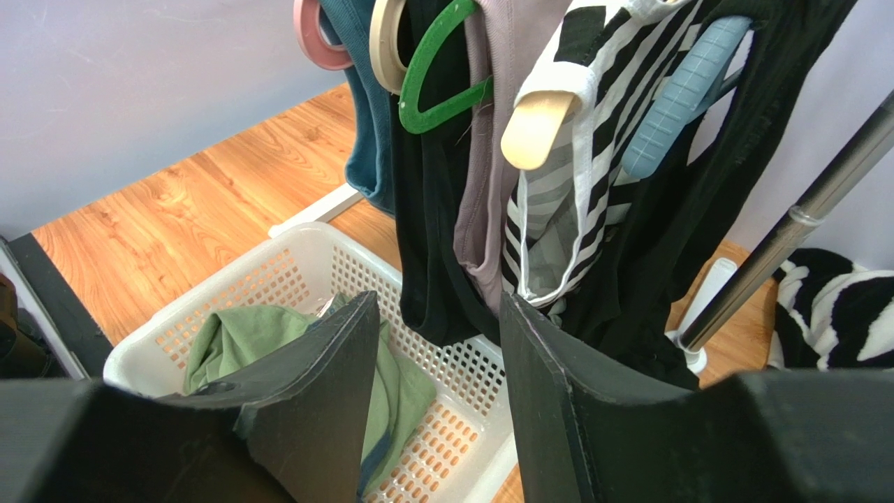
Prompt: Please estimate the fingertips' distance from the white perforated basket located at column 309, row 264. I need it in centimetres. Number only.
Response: 43.1

